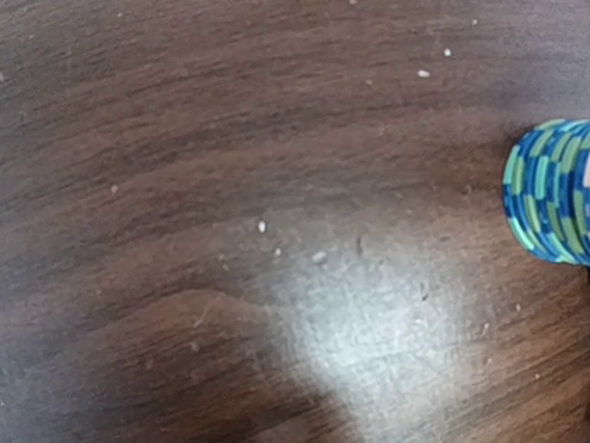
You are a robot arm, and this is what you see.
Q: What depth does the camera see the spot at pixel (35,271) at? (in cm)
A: 9.7cm
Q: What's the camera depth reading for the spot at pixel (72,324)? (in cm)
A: 9.9cm
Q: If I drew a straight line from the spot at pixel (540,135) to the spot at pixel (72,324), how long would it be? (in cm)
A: 12.5cm
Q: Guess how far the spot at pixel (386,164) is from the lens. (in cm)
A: 11.1cm
